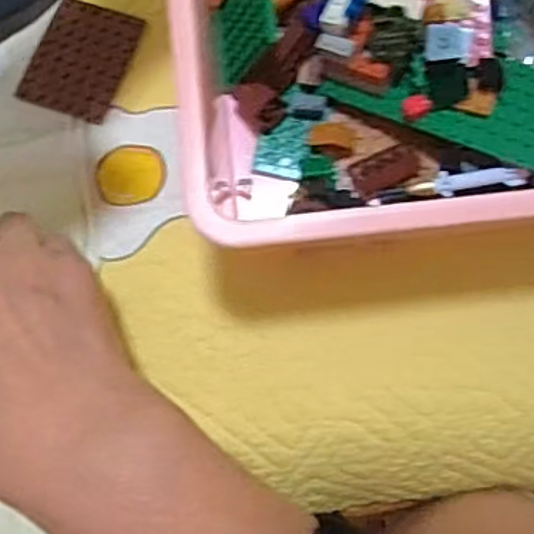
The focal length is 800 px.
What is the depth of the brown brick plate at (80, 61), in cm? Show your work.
Edge pixels: (104, 7), (56, 112)
Actual size ≈ 6.0 cm
Apparent size = √((104 - 56)² + (112 - 7)²) = 115 px
Distance from the camera = focal length × actual size / apparent size = 800 × 6.0 / 115 = 41.7 cm
